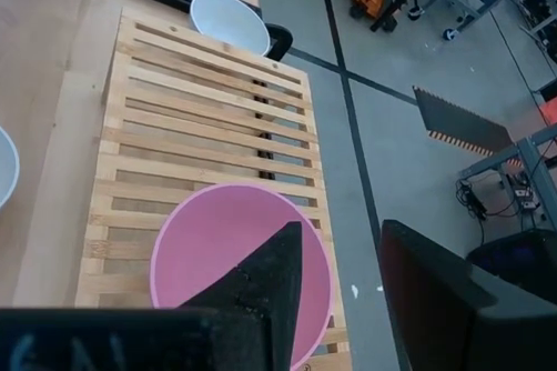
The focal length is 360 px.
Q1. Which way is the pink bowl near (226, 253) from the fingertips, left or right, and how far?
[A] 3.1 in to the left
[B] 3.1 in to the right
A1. A

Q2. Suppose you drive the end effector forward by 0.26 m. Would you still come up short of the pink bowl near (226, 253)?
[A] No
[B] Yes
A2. A

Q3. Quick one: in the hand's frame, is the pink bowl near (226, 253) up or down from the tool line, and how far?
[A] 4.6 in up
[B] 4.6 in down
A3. B

